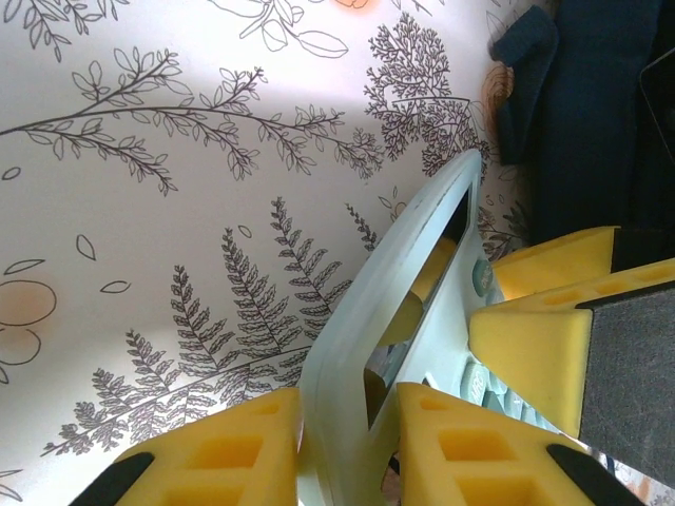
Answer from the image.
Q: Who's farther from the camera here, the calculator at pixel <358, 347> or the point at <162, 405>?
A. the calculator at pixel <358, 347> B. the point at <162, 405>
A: B
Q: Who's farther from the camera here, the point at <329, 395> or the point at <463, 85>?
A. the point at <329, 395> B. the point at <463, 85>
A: B
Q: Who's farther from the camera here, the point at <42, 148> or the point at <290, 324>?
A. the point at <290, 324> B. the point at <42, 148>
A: A
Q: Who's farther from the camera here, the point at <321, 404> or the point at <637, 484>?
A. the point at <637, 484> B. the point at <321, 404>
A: A
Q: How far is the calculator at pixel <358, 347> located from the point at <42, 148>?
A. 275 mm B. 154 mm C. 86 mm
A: C
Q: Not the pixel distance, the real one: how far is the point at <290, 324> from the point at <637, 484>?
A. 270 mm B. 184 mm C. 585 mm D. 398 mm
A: D
